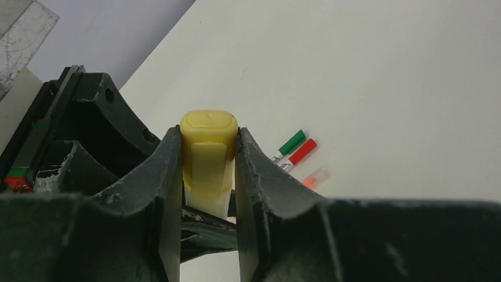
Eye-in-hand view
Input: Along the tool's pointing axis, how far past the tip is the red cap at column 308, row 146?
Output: Around 14.0 centimetres.
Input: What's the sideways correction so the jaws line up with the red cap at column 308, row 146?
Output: 12.2 centimetres right.
